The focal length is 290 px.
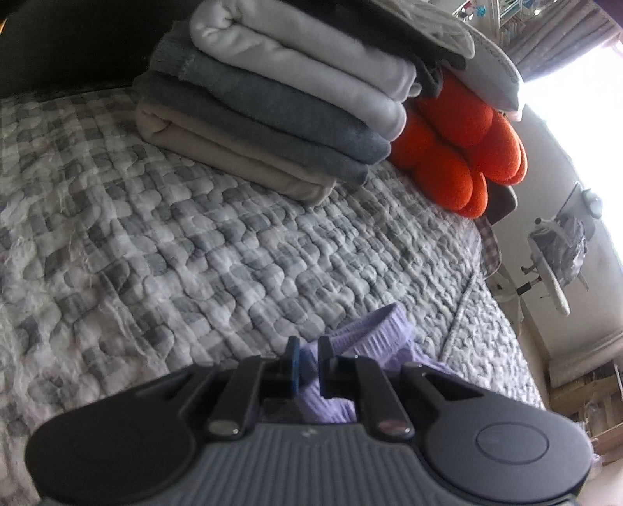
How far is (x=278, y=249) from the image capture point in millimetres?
230

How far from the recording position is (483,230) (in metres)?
0.706

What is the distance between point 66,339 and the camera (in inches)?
4.29

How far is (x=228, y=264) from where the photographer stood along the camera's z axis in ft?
0.638

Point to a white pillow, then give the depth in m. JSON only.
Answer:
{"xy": [486, 66], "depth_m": 0.318}

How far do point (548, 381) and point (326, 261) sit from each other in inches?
108.37

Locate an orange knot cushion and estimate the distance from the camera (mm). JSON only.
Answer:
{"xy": [464, 156], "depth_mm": 475}

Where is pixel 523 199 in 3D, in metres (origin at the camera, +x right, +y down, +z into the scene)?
(1.648, -0.579, 1.732)

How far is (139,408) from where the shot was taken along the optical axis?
0.196 feet

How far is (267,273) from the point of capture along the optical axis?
0.210 metres

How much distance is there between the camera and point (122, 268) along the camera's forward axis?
144 mm

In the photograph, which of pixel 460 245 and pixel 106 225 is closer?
pixel 106 225

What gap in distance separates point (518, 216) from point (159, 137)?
7.874 feet

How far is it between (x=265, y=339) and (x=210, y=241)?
0.078 m

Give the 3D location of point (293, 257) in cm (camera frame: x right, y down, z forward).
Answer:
(-1.2, -1.5, 23.5)

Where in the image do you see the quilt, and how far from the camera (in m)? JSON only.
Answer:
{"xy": [175, 253], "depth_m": 0.173}

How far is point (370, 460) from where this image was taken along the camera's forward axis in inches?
1.94

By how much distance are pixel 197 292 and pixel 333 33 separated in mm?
190

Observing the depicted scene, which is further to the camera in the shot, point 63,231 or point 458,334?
point 458,334

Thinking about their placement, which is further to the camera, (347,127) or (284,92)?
(347,127)
